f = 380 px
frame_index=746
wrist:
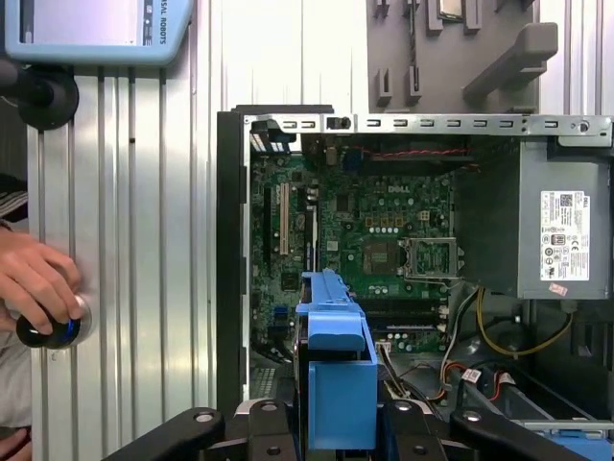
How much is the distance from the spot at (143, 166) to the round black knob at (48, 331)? 22.6 centimetres
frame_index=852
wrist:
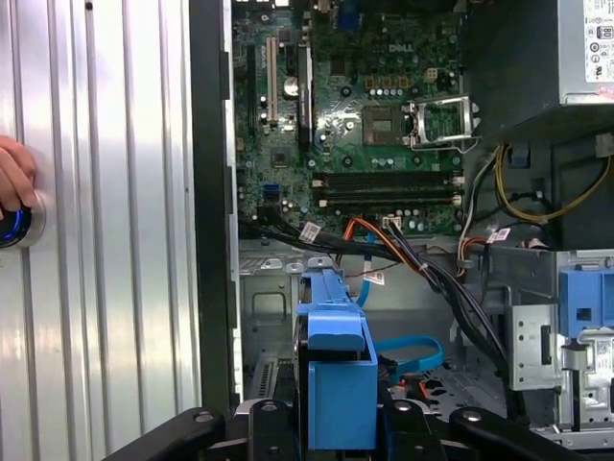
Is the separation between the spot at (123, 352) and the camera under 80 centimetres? Yes
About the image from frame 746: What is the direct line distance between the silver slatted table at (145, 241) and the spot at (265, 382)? 23.6 centimetres
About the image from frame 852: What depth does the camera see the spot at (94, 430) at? 42.0 centimetres
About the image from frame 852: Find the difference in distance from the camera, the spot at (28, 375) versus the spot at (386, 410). 30.1 centimetres
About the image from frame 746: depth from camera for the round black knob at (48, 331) 43.4 centimetres
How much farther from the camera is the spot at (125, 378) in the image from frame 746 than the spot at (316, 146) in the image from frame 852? 8.7 centimetres
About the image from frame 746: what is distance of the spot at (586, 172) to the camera 32.4 centimetres
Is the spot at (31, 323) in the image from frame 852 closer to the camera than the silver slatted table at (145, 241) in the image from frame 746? Yes
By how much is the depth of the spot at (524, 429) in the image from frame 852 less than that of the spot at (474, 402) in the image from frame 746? 28.7 centimetres
